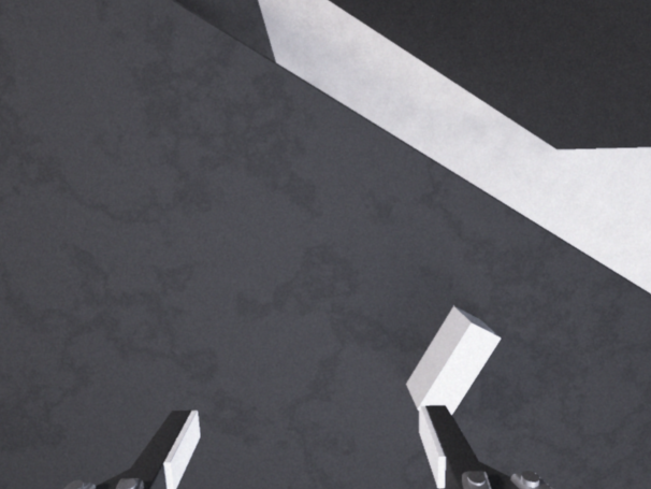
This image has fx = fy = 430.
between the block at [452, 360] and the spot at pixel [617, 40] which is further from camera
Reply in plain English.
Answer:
My answer is the spot at pixel [617, 40].
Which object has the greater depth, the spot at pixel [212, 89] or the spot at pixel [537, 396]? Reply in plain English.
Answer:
The spot at pixel [537, 396], it's more distant.
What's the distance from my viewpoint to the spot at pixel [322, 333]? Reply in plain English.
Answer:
The camera is 0.436 m from the spot at pixel [322, 333].
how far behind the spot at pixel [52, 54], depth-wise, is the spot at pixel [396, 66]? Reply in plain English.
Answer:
Depth difference is 0.872 m.
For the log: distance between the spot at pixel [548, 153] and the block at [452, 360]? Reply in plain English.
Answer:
I get 1.149 m.
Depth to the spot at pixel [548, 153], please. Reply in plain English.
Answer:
1.317 m.
